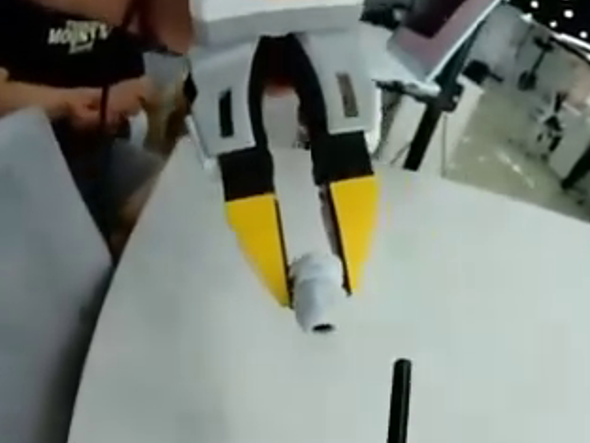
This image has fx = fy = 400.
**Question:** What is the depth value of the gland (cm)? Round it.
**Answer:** 15 centimeters

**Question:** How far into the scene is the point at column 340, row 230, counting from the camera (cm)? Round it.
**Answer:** 16 centimeters

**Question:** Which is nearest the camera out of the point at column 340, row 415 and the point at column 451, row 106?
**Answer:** the point at column 340, row 415

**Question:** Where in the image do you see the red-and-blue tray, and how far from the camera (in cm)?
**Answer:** can't see any red-and-blue tray

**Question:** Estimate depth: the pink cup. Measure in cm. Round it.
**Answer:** not in frame

